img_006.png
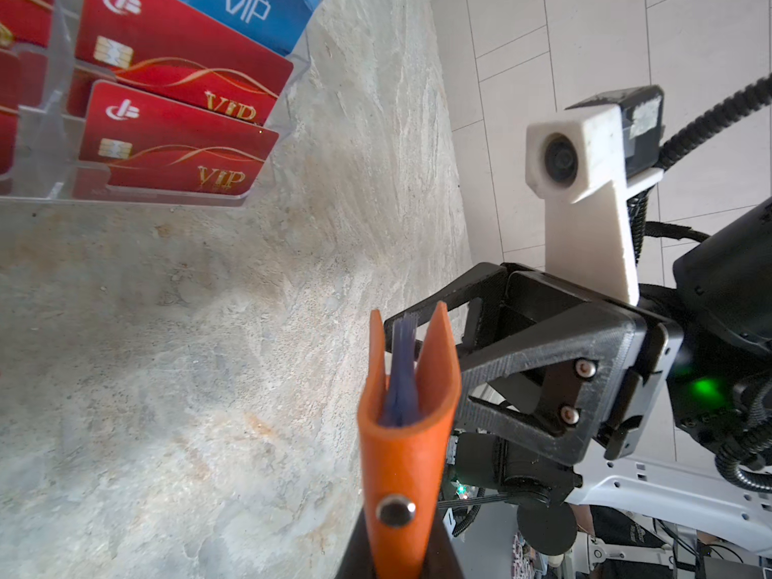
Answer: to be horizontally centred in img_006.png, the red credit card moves right.
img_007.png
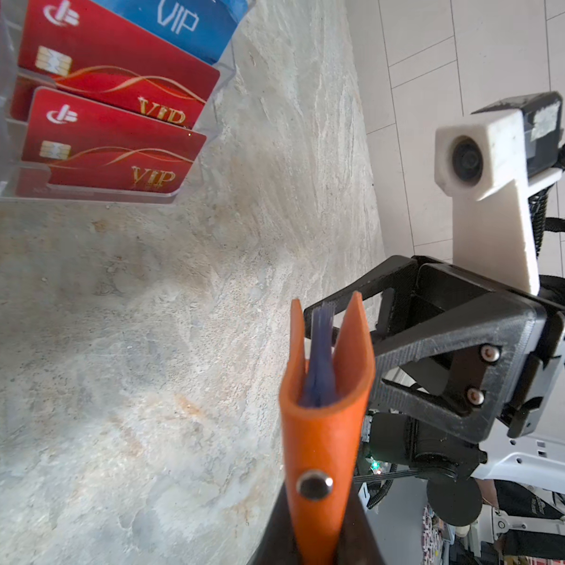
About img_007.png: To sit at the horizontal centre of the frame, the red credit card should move right.
